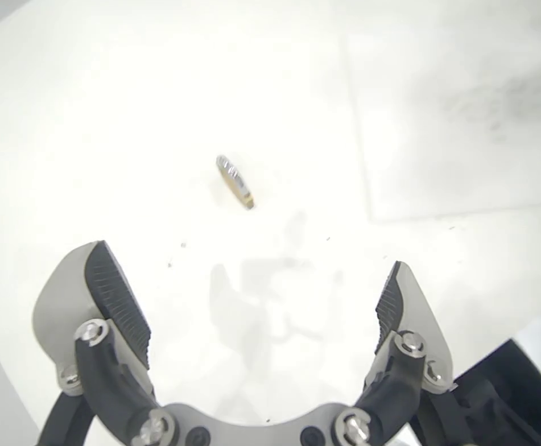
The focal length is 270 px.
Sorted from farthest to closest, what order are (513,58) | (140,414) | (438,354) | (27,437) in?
(513,58)
(27,437)
(438,354)
(140,414)

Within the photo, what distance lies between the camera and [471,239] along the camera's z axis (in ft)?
0.888

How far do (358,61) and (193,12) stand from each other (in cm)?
18.5

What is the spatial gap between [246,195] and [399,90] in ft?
0.652

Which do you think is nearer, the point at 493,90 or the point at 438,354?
the point at 438,354

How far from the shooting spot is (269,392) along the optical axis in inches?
9.81

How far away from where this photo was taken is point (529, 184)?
10.89 inches

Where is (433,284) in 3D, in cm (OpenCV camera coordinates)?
(16.2, 6.0, 26.5)

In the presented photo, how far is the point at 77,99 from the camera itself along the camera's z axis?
11.36 inches

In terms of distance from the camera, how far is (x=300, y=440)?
57 mm

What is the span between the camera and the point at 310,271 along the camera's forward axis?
10.44 inches

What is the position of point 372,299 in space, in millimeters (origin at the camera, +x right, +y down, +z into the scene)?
(100, 75, 262)

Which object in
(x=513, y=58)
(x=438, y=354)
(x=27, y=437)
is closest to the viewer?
(x=438, y=354)

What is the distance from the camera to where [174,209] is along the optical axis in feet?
0.894

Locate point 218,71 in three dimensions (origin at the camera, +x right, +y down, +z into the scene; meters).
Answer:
(-0.054, -0.157, 0.294)

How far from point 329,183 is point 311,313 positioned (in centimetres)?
12.9

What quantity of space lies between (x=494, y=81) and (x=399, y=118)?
0.118 meters

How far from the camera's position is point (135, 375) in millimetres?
73

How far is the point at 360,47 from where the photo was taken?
0.298m

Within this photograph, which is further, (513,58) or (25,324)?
(513,58)

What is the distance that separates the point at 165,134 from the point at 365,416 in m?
0.293

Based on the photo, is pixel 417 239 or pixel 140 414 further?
pixel 417 239

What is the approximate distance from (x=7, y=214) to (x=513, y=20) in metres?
0.601
